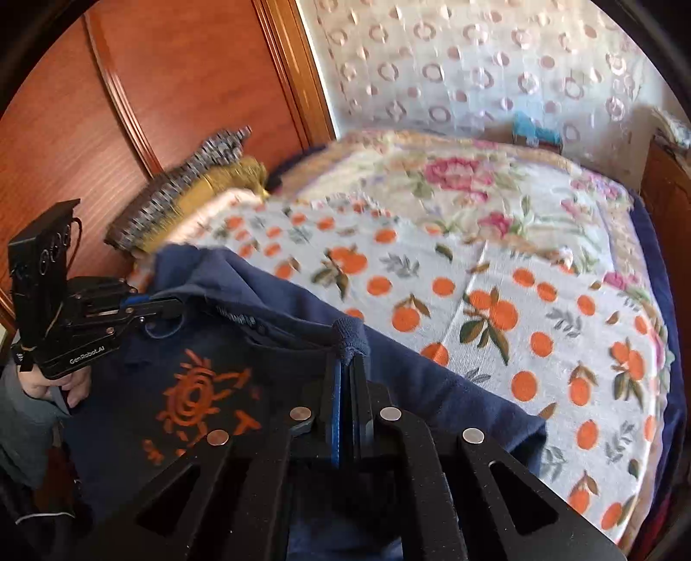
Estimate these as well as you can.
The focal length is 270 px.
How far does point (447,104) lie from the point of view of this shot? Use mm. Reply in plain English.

The z-distance from the camera to point (447,104) is 1300 millimetres.

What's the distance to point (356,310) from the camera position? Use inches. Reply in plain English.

The depth of point (356,310) is 6.4 inches.

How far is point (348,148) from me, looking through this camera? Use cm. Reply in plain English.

The distance between the lens and point (348,148) is 95.6 centimetres.

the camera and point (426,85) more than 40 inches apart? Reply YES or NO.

YES.

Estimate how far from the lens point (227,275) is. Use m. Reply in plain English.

Point (227,275) has a depth from the camera of 0.179 metres.

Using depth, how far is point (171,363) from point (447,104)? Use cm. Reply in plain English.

Straight-line distance, point (171,363) to point (447,104): 187.3 centimetres.

